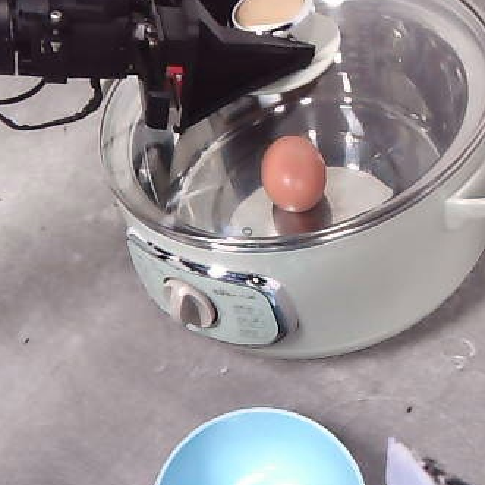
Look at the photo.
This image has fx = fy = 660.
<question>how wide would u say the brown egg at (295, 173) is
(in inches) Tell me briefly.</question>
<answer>The width of the brown egg at (295, 173) is 1.7 in.</answer>
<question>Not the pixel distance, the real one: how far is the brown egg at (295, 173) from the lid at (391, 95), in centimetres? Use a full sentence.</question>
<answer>Taking depth into account, the brown egg at (295, 173) and the lid at (391, 95) are 9.2 cm apart.</answer>
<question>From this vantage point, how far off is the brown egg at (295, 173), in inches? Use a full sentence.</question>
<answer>Measured from the camera, the brown egg at (295, 173) is 17.1 in away.</answer>
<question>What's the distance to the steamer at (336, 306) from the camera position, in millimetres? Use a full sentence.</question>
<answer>The estimated depth of the steamer at (336, 306) from the camera is 381 mm.</answer>
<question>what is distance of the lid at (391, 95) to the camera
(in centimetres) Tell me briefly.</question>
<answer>The lid at (391, 95) is at a depth of 45.2 cm.</answer>
